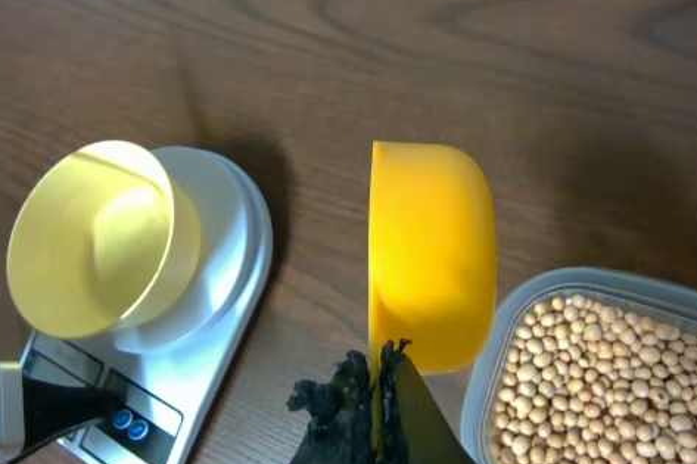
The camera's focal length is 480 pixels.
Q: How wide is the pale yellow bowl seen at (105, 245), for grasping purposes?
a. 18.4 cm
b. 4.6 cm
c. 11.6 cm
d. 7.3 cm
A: c. 11.6 cm
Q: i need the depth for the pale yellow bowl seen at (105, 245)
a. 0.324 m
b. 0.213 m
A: a. 0.324 m
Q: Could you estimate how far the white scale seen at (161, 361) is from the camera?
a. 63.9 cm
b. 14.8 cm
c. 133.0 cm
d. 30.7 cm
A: d. 30.7 cm
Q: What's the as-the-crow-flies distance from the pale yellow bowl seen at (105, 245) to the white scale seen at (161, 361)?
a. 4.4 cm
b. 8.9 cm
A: b. 8.9 cm
